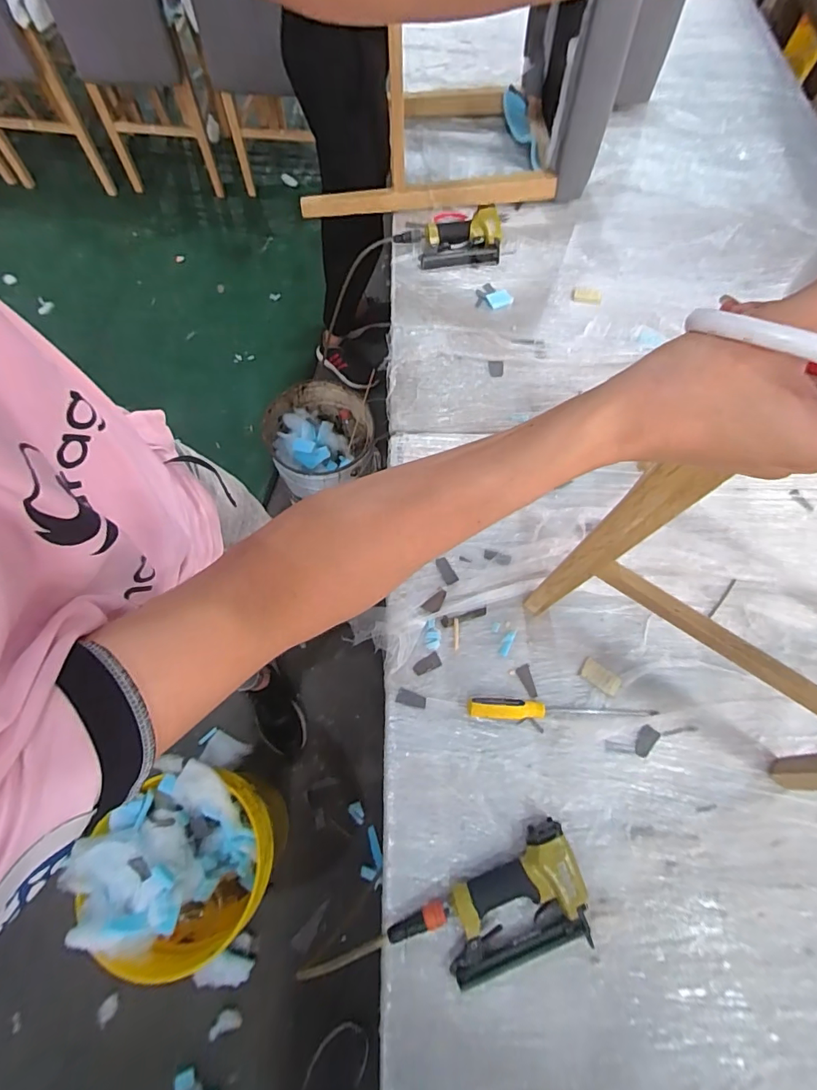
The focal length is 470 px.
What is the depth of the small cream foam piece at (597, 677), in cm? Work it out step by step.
Edges: (581, 665), (619, 690)
Physical size across the line of sight ≈ 7.1 cm
Apparent size = √((619 - 581)² + (690 - 665)²) = 45 px
Depth = focal length × physical size / apparent size = 470 × 7.1 / 45 = 74.2 cm
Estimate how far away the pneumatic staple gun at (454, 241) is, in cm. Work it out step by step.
Edges: (391, 241), (502, 227)
Physical size across the line of sight ≈ 24.8 cm
Apparent size = √((502 - 391)² + (241 - 227)²) = 112 px
Depth = focal length × physical size / apparent size = 470 × 24.8 / 112 = 104.1 cm
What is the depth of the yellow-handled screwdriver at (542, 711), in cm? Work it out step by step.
Edges: (466, 705), (654, 716)
Physical size across the line of sight ≈ 28.5 cm
Apparent size = √((654 - 466)² + (716 - 705)²) = 188 px
Depth = focal length × physical size / apparent size = 470 × 28.5 / 188 = 71.2 cm
